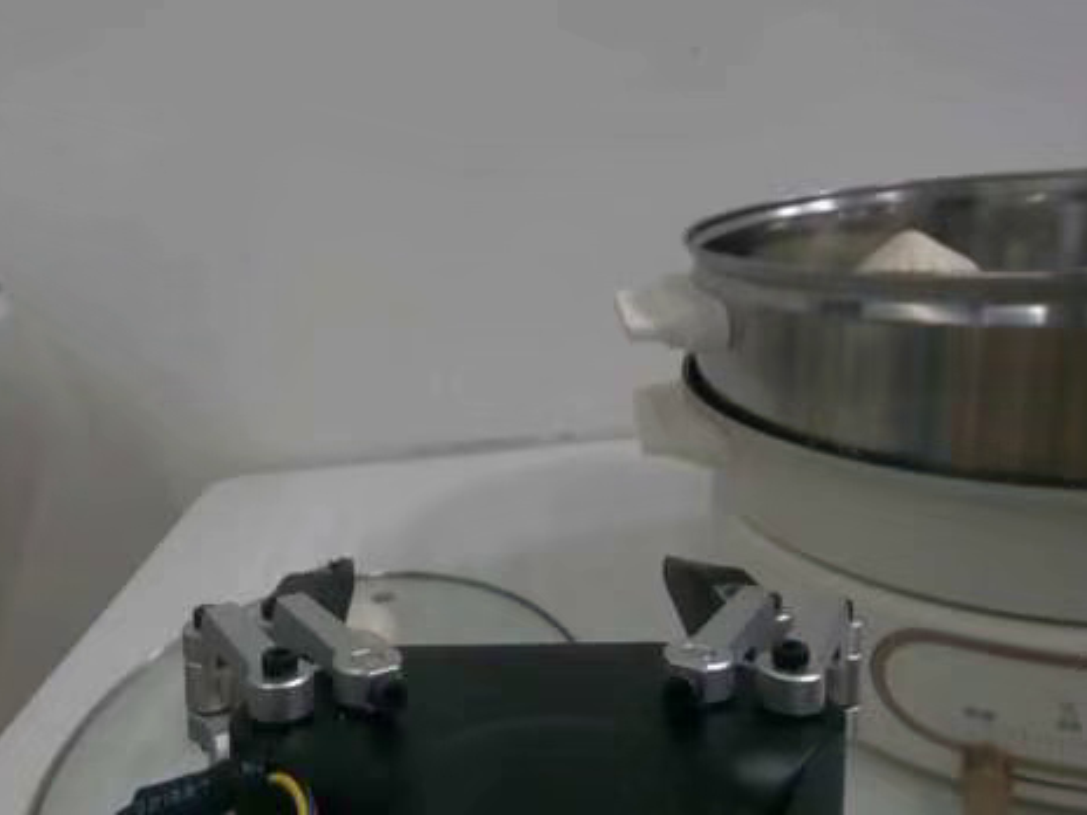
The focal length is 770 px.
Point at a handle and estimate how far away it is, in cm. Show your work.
Location: (675, 317)
Opposite edges: (619, 312), (727, 312)
Size in the image = 727 − 619 = 108 px
Physical size ≈ 4.8 cm
Depth = focal length × physical size / size in the image = 770 × 4.8 / 108 = 34.2 cm
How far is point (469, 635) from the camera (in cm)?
45.5
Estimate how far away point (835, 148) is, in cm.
62.9
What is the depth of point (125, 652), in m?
0.492
